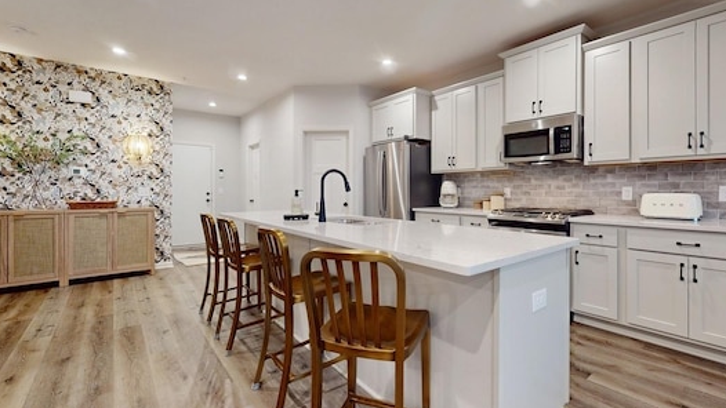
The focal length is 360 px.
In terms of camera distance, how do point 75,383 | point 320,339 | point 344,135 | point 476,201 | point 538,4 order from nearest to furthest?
1. point 320,339
2. point 75,383
3. point 538,4
4. point 476,201
5. point 344,135

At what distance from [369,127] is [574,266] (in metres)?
3.33

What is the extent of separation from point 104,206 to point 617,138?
571 cm

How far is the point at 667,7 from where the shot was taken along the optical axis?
2.67m

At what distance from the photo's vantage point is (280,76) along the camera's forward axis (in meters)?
4.86

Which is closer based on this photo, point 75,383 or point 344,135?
point 75,383

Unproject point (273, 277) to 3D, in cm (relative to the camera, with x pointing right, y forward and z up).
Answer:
(-48, 206, -41)

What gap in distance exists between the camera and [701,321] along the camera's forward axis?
2.21 m

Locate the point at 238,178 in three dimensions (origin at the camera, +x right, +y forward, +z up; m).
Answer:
(-2.56, 7.73, 0.55)

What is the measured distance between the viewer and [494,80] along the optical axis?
3760 millimetres

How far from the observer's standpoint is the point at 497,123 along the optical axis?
12.3 ft

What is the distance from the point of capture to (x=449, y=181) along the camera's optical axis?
4627 millimetres

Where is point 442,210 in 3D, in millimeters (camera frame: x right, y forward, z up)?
(946, 4093, -67)

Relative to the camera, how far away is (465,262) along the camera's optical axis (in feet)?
3.95

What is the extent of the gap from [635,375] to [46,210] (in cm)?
591

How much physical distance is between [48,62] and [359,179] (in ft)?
13.4

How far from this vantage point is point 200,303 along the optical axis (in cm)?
373

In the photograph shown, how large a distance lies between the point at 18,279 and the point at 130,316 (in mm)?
1906

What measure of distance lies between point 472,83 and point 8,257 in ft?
18.0

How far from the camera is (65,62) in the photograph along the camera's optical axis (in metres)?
4.71

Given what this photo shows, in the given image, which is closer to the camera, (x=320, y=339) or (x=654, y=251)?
(x=320, y=339)

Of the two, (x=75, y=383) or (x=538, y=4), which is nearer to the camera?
(x=75, y=383)

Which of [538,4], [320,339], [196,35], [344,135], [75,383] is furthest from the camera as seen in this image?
[344,135]
